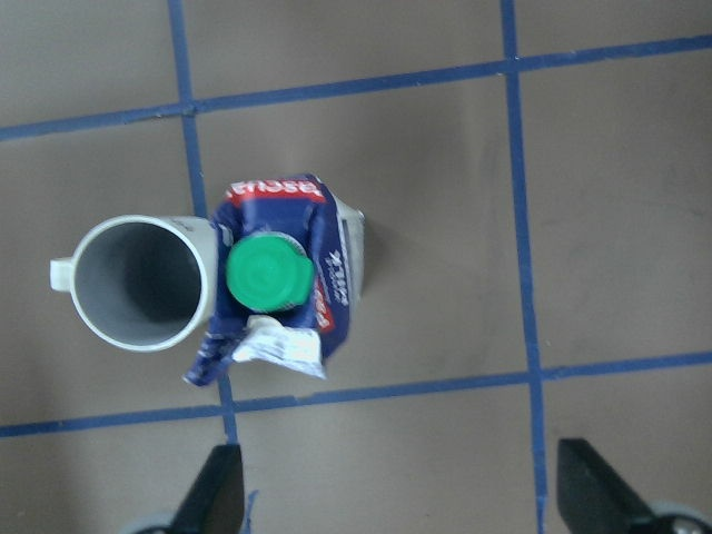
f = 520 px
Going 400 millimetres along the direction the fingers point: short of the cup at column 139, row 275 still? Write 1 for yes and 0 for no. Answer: 0
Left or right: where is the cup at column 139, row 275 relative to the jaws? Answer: Left.
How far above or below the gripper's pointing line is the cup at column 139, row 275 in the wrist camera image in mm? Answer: 26 millimetres up.
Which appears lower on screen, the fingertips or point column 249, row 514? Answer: Point column 249, row 514.
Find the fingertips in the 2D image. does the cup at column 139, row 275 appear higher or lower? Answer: Higher.
